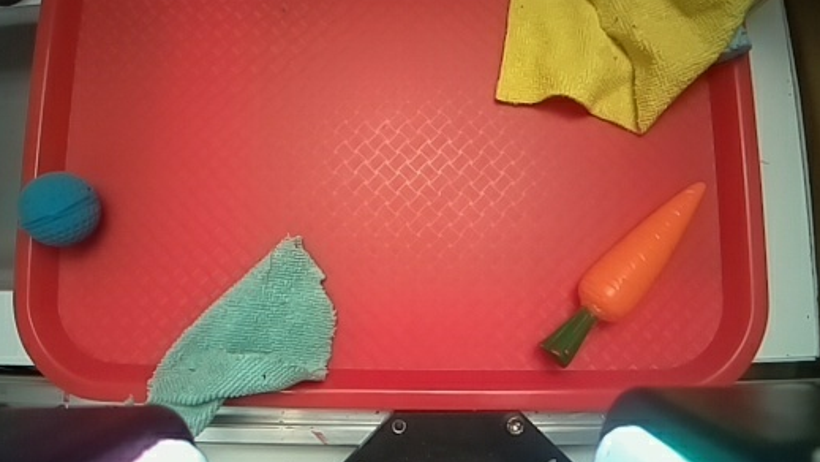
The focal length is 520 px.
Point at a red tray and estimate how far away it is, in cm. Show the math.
Position in the image: (378, 147)
Opposite edges: (25, 140), (755, 148)
Size in pixels = sqrt((755 - 25)^2 + (148 - 140)^2) = 730 px
Physical size: about 47.1 cm
Depth = focal length * physical size / size in pixels = 520 * 47.1 / 730 = 33.6 cm
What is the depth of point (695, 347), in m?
0.320
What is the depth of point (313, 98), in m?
0.343
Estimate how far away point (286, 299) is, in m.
0.317
